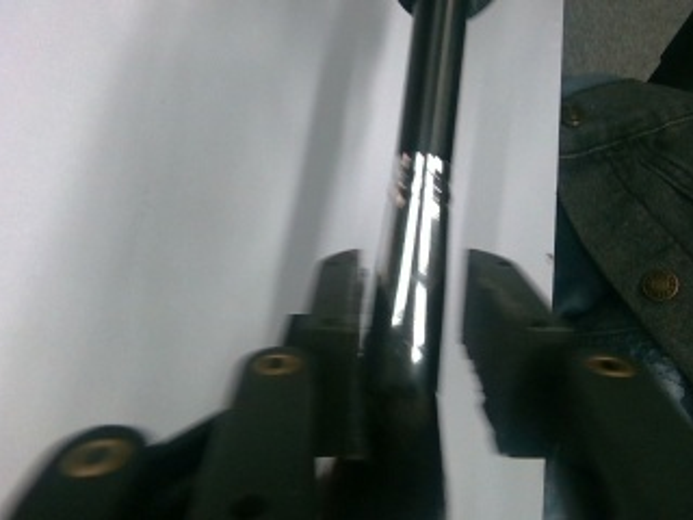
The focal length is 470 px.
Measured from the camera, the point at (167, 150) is 6.9 in away.
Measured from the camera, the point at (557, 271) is 10.4 in away.
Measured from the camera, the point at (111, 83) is 7.1 in away.
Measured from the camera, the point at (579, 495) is 2.3 in away.
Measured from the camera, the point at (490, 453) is 6.1 in away.
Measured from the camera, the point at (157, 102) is 7.1 in away.
